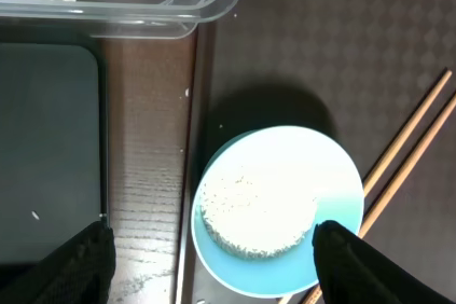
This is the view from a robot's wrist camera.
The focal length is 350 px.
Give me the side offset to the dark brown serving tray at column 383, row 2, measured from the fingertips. 0.133 m right
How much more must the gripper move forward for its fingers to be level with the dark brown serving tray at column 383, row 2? ~0.212 m
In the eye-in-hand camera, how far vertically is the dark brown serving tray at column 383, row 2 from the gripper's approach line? 0.032 m up
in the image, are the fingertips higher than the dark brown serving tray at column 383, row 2 no
